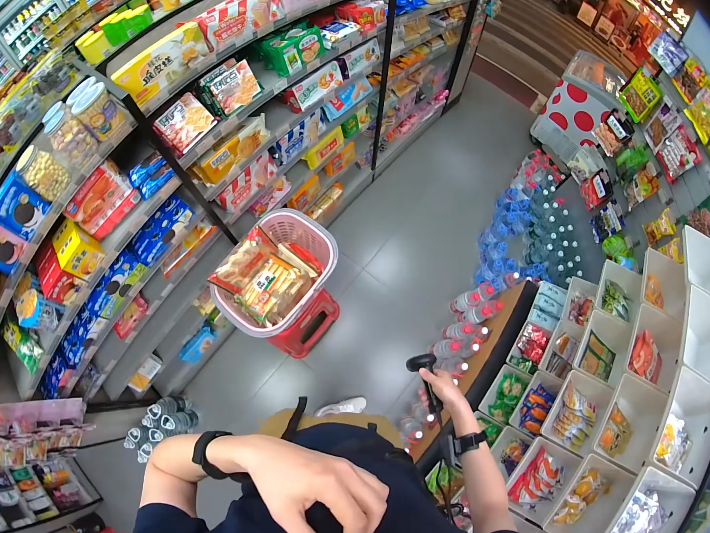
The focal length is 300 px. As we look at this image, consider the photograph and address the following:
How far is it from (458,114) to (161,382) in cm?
270.2

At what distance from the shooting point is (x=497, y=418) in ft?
3.264

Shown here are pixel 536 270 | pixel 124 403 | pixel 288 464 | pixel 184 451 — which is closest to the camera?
pixel 288 464

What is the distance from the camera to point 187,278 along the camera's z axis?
967 mm

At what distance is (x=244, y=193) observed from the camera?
37.03 inches

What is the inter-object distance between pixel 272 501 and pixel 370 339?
1531 millimetres

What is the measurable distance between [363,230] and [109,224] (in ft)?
4.781

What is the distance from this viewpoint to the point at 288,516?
0.194m

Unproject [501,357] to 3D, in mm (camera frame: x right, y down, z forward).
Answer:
(621, 368, 1111)

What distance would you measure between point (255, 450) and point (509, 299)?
4.650 feet

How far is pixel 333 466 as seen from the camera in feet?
0.721

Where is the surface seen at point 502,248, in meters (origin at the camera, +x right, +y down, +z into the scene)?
(0.818, -0.106, 1.520)

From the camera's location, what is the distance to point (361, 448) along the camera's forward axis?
0.495 metres

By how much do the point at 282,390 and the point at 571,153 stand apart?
2754mm

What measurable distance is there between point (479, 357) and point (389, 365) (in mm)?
561

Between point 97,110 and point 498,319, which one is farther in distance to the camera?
point 498,319

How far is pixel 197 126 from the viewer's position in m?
0.614

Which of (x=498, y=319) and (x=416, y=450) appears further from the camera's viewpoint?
(x=498, y=319)

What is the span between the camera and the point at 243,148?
2.583 ft

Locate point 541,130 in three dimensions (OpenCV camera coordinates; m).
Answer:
(1.507, -1.091, 1.895)

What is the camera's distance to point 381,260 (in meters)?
1.835

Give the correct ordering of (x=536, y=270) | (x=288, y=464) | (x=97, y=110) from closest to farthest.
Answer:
(x=288, y=464), (x=97, y=110), (x=536, y=270)
